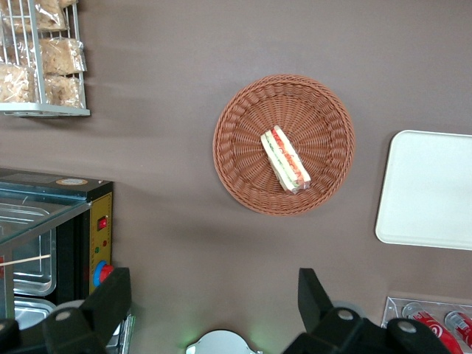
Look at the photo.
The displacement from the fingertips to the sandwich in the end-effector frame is 10.7 centimetres right, 2.7 centimetres up and 40.9 centimetres forward.
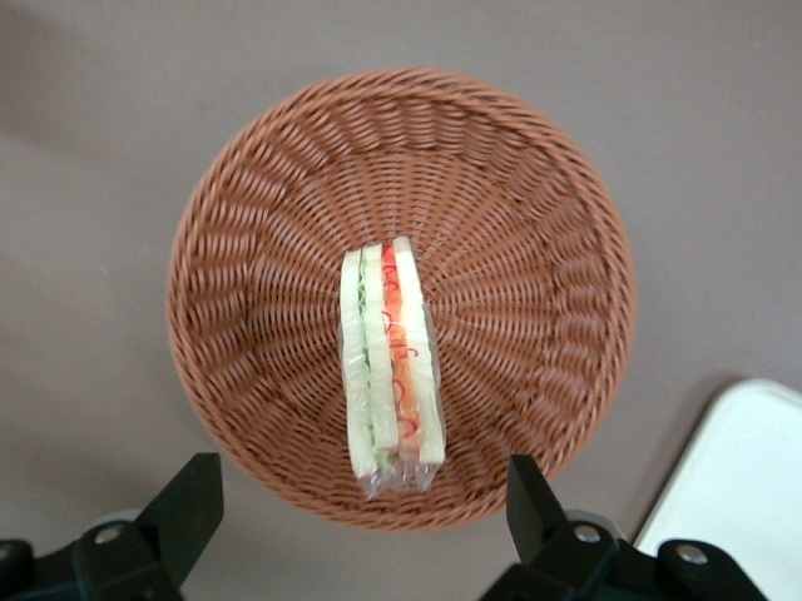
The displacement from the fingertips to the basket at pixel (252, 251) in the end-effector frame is 9.4 centimetres left, 6.1 centimetres up and 19.2 centimetres forward.
